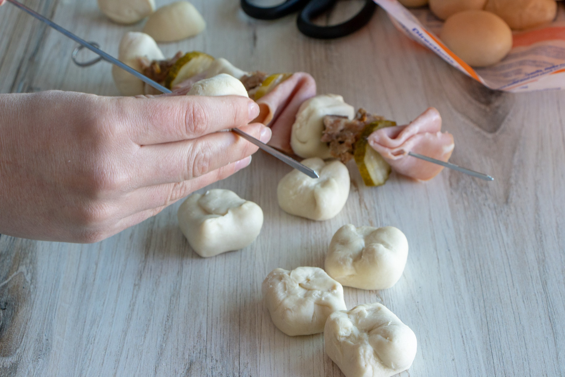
The segment joining the dough ball at (218, 221) and the pulled pork piece at (346, 133) has a length of 0.10 m.
The distance separating the pink ham at (416, 144) and the pickle slice at (371, 156) is roughly 0.03 m.
The estimated depth of the dough ball at (218, 221) from the camera is 0.39 m.
